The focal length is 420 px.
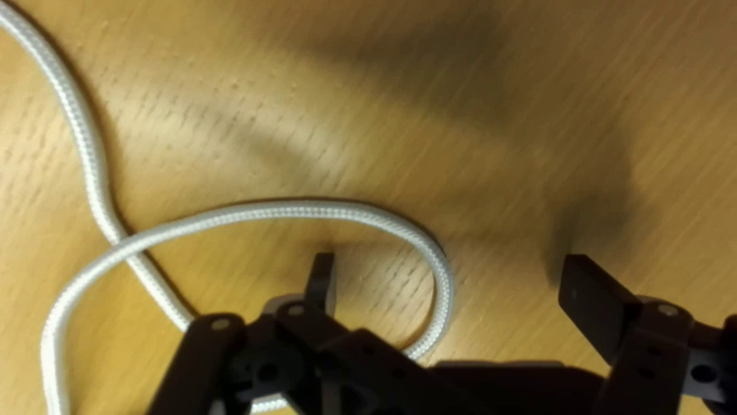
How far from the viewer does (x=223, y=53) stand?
0.142 m

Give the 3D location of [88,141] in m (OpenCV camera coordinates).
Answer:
(-0.097, -0.024, 0.145)

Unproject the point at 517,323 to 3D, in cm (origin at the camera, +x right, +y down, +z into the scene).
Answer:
(5.9, 4.6, 17.0)

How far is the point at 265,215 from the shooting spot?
154 mm

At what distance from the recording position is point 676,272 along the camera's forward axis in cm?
16.5

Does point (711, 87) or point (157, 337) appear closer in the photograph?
point (711, 87)

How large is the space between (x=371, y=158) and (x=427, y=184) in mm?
23

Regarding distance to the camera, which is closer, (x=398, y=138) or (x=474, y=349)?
(x=398, y=138)

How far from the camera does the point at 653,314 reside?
113 mm

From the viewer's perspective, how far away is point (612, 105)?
0.148 m

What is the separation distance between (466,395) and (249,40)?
0.409 ft

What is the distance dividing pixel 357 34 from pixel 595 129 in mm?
90

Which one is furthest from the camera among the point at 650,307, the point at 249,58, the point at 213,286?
the point at 213,286

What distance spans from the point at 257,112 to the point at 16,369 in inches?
5.82

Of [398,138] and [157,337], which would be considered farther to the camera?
[157,337]

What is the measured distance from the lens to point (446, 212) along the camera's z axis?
157mm

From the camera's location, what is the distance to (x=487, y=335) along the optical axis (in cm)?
17.1

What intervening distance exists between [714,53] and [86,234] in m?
0.233

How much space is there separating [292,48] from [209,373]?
4.05 inches

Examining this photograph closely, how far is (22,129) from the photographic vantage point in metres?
0.148

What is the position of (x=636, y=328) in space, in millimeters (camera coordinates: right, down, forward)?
(64, 28, 101)

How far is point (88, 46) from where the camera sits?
5.53 inches

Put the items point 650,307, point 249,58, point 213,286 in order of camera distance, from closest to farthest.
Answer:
1. point 650,307
2. point 249,58
3. point 213,286
